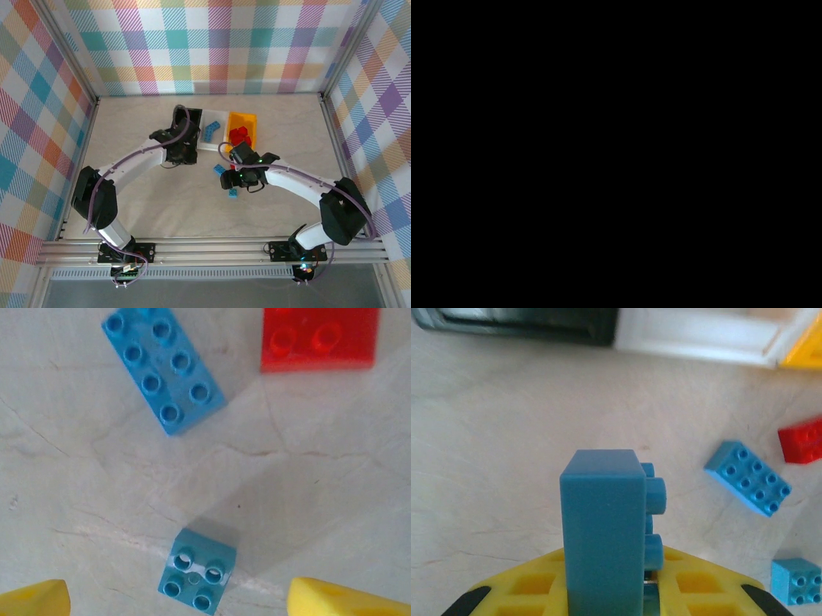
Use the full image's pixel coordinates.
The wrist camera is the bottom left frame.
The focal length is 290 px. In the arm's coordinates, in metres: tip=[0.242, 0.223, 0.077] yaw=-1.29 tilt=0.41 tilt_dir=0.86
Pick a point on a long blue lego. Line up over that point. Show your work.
Long blue lego: at (163, 367)
Spot straight below the gripper: (200, 545)
Offset right in the picture ≈ -0.016 m
Offset up in the picture ≈ 0.084 m
Picture right, in the arm's axes = (cos(yaw), sin(yaw)) = (cos(-1.29), sin(-1.29)) = (0.277, -0.961)
Picture up, in the arm's axes = (-sin(yaw), cos(yaw)) = (0.961, 0.277)
Move = offset right × picture right + offset up × picture up = -0.016 × (0.277, -0.961) + 0.084 × (0.961, 0.277) = (0.076, 0.039) m
New position = tip + move = (0.242, 0.223) + (0.076, 0.039) = (0.318, 0.262) m
Length of the move = √(0.076² + 0.039²) = 0.085 m
Lined up before the move (within 0.02 m)? 0.085 ≥ 0.02, so no
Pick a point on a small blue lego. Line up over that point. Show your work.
Small blue lego: at (196, 565)
Spot straight below the gripper: (200, 545)
Offset right in the picture ≈ -0.002 m
Offset up in the picture ≈ -0.009 m
Picture right, in the arm's axes = (cos(yaw), sin(yaw)) = (cos(-1.29), sin(-1.29)) = (0.277, -0.961)
Picture up, in the arm's axes = (-sin(yaw), cos(yaw)) = (0.961, 0.277)
Move = offset right × picture right + offset up × picture up = -0.002 × (0.277, -0.961) + (-0.009) × (0.961, 0.277) = (-0.009, -0.001) m
New position = tip + move = (0.242, 0.223) + (-0.009, -0.001) = (0.233, 0.222) m
Length of the move = √((-0.009)² + (-0.001)²) = 0.009 m
Lined up before the move (within 0.02 m)? 0.009 < 0.02, so yes
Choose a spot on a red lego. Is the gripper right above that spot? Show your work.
Red lego: at (319, 337)
Spot straight below the gripper: (200, 545)
Offset right in the picture ≈ 0.048 m
Offset up in the picture ≈ 0.089 m
Picture right, in the arm's axes = (cos(yaw), sin(yaw)) = (cos(-1.29), sin(-1.29)) = (0.277, -0.961)
Picture up, in the arm's axes = (-sin(yaw), cos(yaw)) = (0.961, 0.277)
Move = offset right × picture right + offset up × picture up = 0.048 × (0.277, -0.961) + 0.089 × (0.961, 0.277) = (0.099, -0.021) m
New position = tip + move = (0.242, 0.223) + (0.099, -0.021) = (0.341, 0.202) m
Length of the move = √(0.099² + (-0.021)²) = 0.101 m
Lined up (within 0.02 m)? 0.101 ≥ 0.02, so no
